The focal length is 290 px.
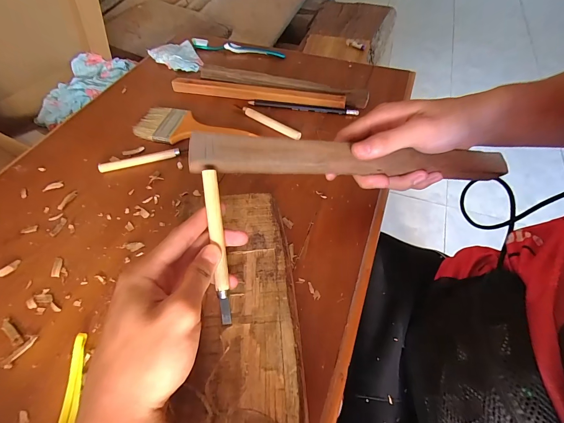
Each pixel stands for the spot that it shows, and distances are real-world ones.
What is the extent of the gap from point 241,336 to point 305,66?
1.602 feet

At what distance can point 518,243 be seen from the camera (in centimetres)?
34.4

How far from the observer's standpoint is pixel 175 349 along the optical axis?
0.553 feet

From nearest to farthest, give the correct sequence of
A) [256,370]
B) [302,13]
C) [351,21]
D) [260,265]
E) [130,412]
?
[130,412], [256,370], [260,265], [351,21], [302,13]

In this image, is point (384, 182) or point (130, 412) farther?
point (384, 182)

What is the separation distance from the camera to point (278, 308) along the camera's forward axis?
0.247 metres

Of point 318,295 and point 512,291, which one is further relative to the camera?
point 512,291

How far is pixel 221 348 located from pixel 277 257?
0.297 feet

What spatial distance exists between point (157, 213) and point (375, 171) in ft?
0.844

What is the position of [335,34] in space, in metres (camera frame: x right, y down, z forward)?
(0.210, -0.693, 1.134)

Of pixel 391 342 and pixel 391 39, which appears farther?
pixel 391 39

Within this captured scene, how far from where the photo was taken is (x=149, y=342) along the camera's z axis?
16.5cm

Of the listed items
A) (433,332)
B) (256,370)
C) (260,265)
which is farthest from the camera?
(433,332)

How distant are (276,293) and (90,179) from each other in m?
0.308

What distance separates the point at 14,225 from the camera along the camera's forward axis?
34.9cm

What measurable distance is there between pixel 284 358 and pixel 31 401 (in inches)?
8.70

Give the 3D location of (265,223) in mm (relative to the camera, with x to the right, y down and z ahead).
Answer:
(-16, 12, 297)

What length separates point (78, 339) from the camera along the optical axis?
0.268 meters

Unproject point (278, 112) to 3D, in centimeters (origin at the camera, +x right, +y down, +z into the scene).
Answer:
(-0.5, -15.9, 46.5)

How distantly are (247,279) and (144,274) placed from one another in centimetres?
9.4

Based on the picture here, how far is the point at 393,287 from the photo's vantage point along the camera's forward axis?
382mm

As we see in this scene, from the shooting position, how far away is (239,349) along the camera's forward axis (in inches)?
9.05

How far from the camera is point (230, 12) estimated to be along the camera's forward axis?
3.940 ft
